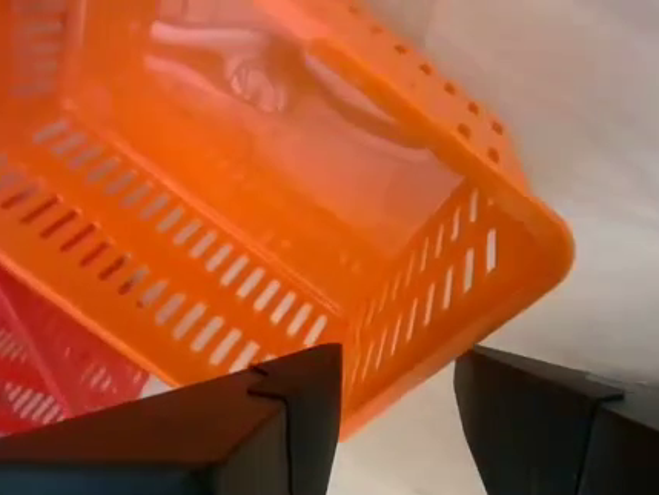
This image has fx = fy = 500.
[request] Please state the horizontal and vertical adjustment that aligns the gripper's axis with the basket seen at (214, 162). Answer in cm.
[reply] left 6.0 centimeters, up 3.5 centimeters
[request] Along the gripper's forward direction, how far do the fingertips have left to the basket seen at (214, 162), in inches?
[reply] 3.2 inches
